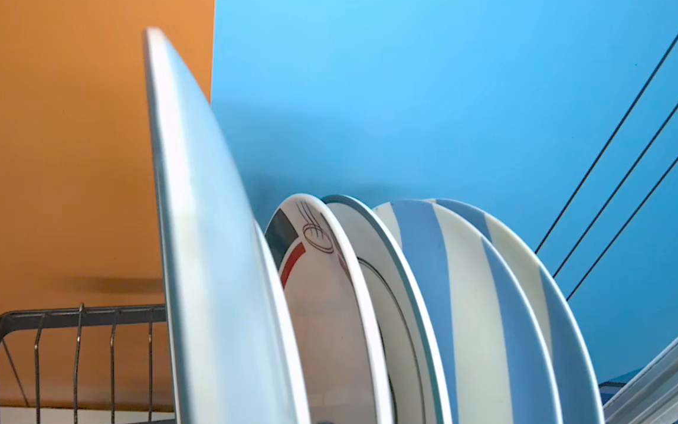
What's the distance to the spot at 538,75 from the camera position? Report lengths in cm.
31.2
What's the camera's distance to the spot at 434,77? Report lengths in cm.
29.9
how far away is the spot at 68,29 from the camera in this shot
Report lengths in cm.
23.8
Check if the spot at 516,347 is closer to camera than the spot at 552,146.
yes
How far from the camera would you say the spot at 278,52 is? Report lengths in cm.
27.0
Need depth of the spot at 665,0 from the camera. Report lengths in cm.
29.6
